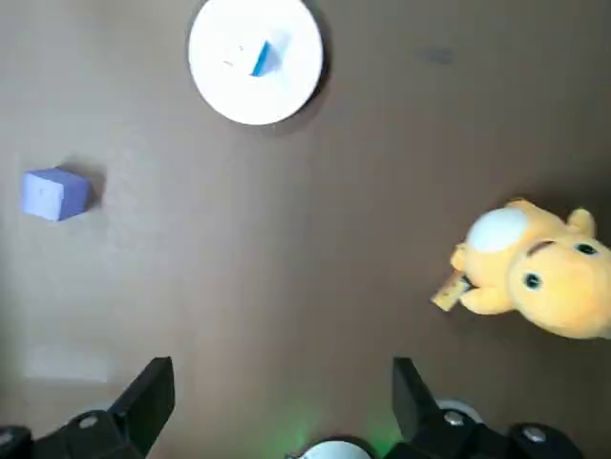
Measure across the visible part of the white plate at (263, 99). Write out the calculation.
True span ≈ 18.8 cm
Edges: (189, 62), (322, 62)
Apparent span = 322 − 189 = 133 px
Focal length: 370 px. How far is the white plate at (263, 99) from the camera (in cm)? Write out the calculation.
Distance = focal length × true span ÷ apparent span = 370 × 18.8 ÷ 133 = 52.3 cm
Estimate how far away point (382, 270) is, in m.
0.603
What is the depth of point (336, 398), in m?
0.672
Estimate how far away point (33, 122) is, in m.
0.571
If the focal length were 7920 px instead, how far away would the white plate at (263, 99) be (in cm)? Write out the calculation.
Distance = focal length × true span ÷ apparent span = 7920 × 18.8 ÷ 133 = 1119.5 cm
